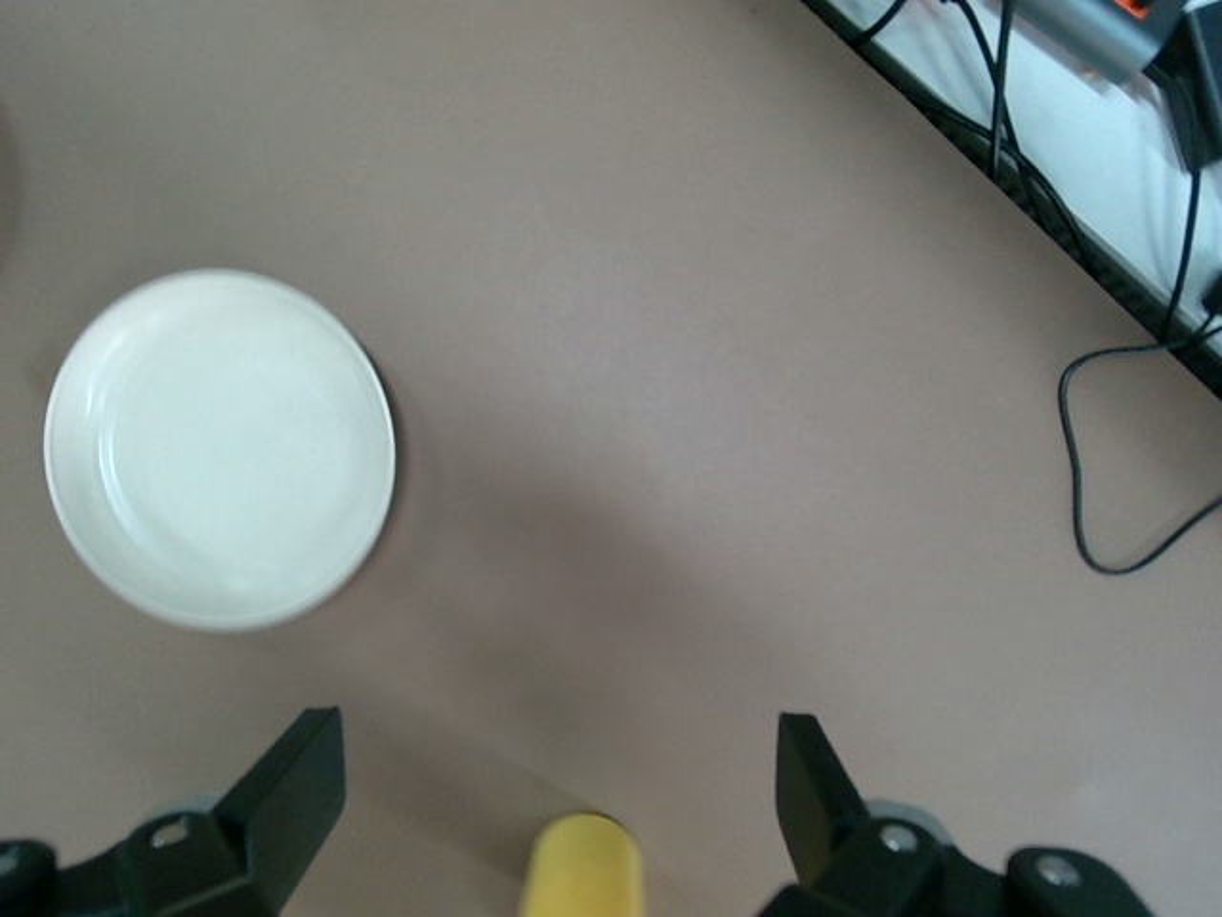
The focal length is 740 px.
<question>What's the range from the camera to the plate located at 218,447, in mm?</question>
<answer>432</answer>
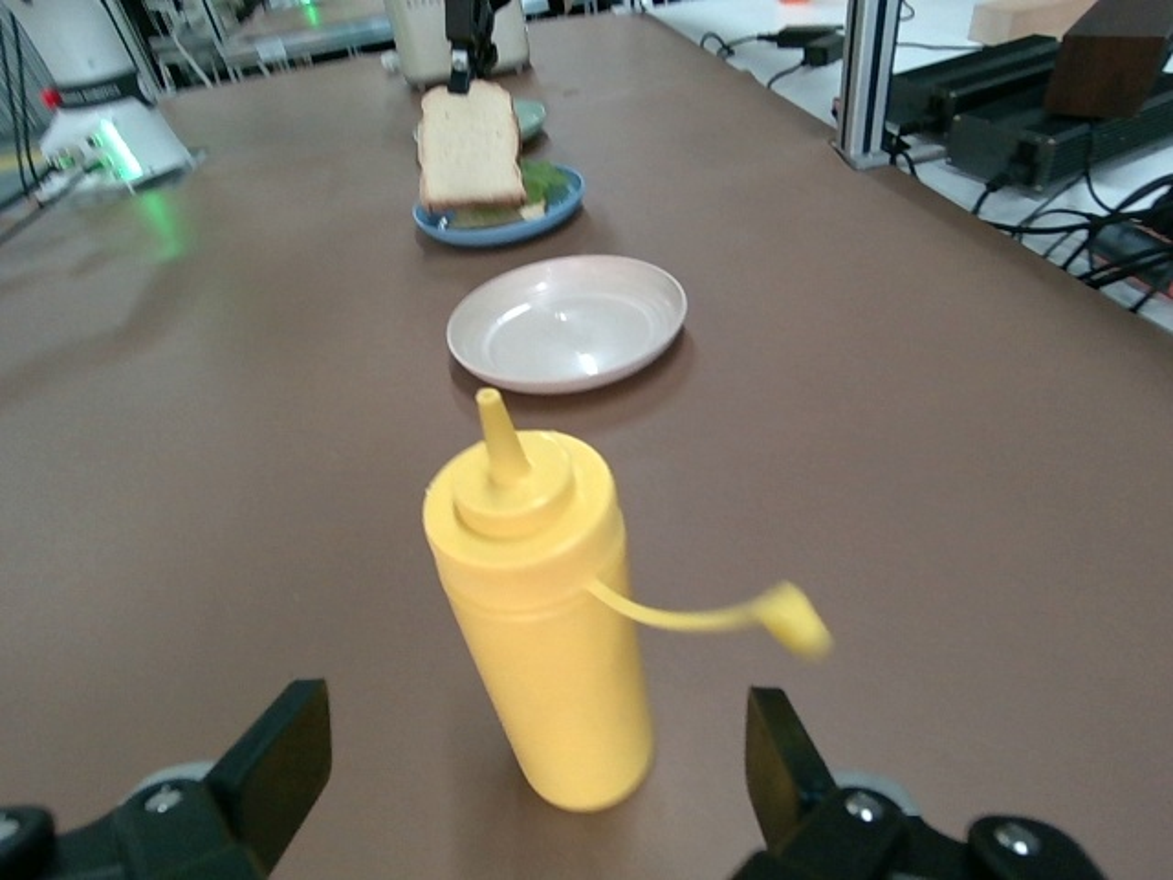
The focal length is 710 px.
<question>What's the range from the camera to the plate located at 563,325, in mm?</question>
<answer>606</answer>
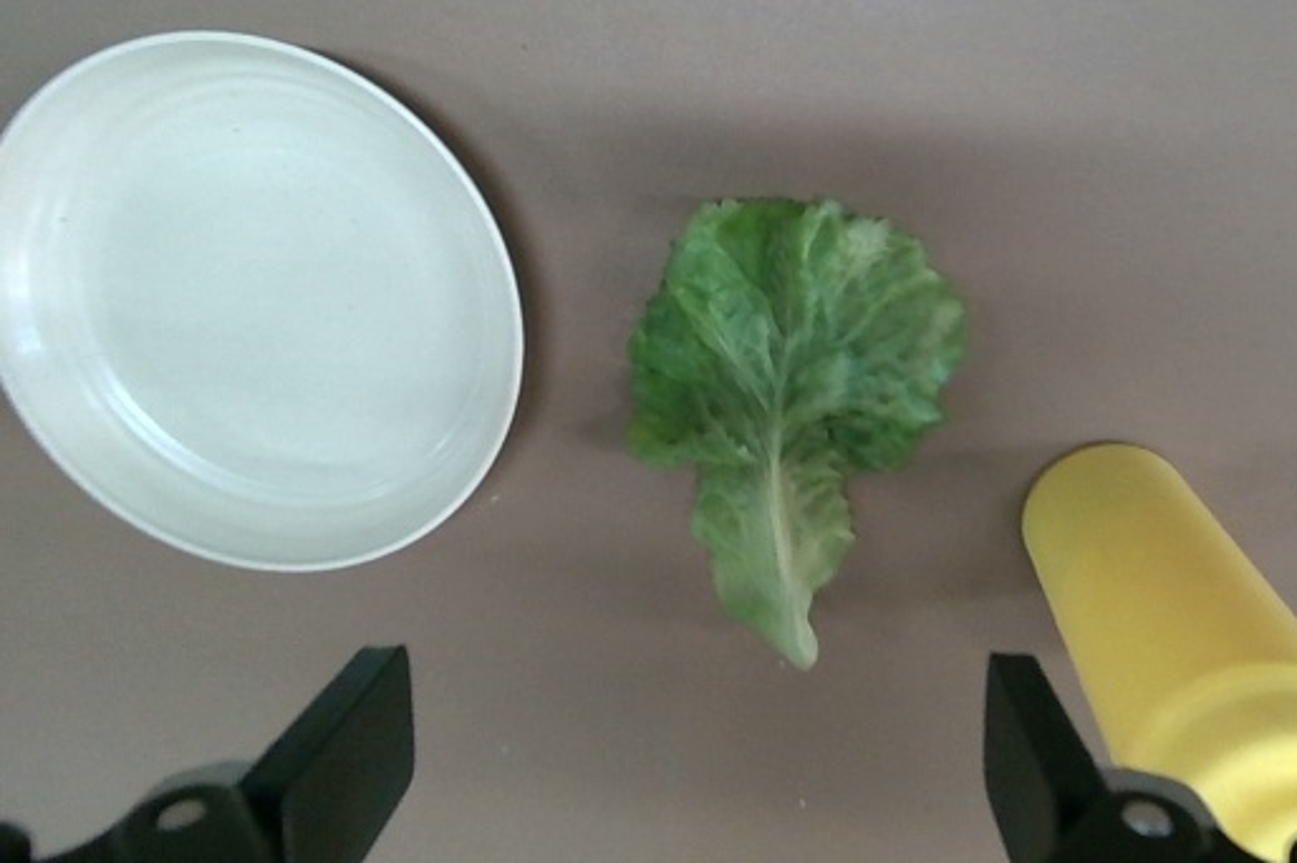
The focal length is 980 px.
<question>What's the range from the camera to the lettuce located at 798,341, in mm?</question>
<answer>349</answer>
